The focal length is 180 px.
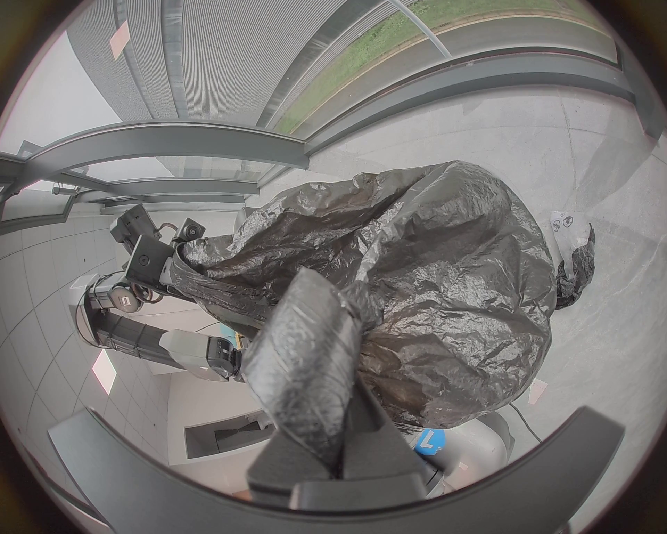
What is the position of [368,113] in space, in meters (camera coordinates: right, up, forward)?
(0.125, 0.543, 0.502)

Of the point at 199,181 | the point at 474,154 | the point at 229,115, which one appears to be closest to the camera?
the point at 474,154

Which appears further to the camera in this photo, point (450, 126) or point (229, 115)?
point (229, 115)

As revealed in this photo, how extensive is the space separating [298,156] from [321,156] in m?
0.15

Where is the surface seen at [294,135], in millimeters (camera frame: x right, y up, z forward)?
(-202, 703, 800)

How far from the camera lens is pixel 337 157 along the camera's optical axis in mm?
727

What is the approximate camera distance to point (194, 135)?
21.98 inches

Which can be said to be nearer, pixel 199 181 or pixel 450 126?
pixel 450 126

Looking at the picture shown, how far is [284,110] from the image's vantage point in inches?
22.96

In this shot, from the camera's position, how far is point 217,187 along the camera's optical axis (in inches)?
63.00

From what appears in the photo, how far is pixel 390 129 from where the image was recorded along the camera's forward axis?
19.35 inches

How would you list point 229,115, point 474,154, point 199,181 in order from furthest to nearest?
point 199,181 > point 229,115 > point 474,154

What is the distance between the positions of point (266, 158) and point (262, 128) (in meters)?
0.15

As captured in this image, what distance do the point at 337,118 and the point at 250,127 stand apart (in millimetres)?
424

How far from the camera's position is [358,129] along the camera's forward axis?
0.60 meters

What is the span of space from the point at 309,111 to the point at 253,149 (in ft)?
1.10

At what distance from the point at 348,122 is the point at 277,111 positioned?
31.2 centimetres

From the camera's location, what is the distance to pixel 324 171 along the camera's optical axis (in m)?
0.82

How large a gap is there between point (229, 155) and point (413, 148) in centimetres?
80.2

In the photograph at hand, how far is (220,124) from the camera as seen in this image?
0.61 m

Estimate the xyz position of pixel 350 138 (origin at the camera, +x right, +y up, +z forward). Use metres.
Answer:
(0.072, 0.546, 0.649)

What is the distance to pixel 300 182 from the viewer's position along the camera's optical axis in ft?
3.45
